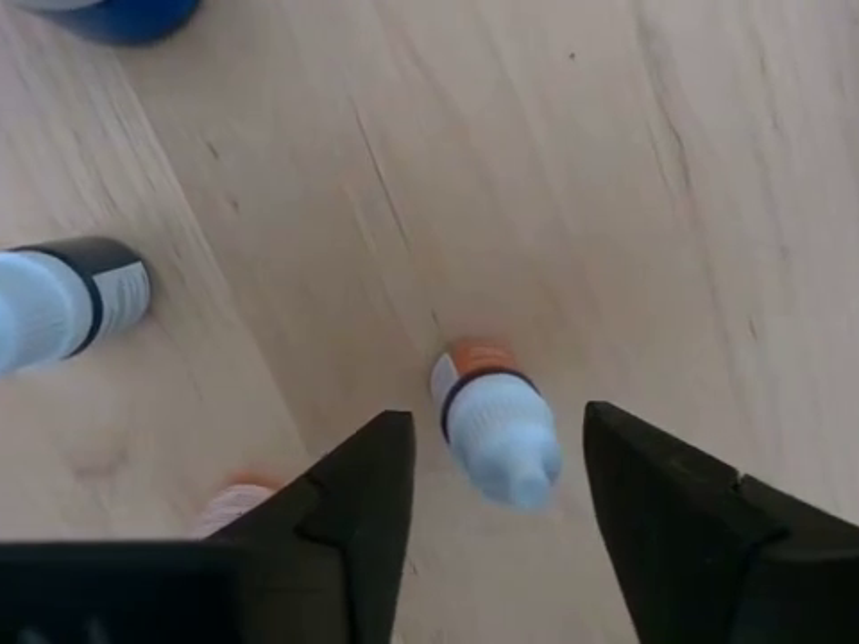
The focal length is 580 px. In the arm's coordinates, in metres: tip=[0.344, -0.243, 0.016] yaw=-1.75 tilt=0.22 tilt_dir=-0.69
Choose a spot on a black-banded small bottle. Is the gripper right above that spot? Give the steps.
Black-banded small bottle: at (24, 313)
Going straight down, the gripper lands at: (496, 421)
Gap right in the picture ≈ -0.070 m
Gap up in the picture ≈ 0.025 m
Picture right, in the arm's axes = (cos(yaw), sin(yaw)) = (cos(-1.75), sin(-1.75)) = (-0.178, -0.984)
Picture up, in the arm's axes = (-sin(yaw), cos(yaw)) = (0.984, -0.178)
Move = gap right · picture right + gap up · picture up = -0.070 · (-0.178, -0.984) + 0.025 · (0.984, -0.178) = (0.037, 0.064) m
Goal = tip + move = (0.344, -0.243) + (0.037, 0.064) = (0.381, -0.179) m
Length of the move = √(0.037² + 0.064²) = 0.074 m
Lined up (within 0.02 m)? 0.074 ≥ 0.02, so no
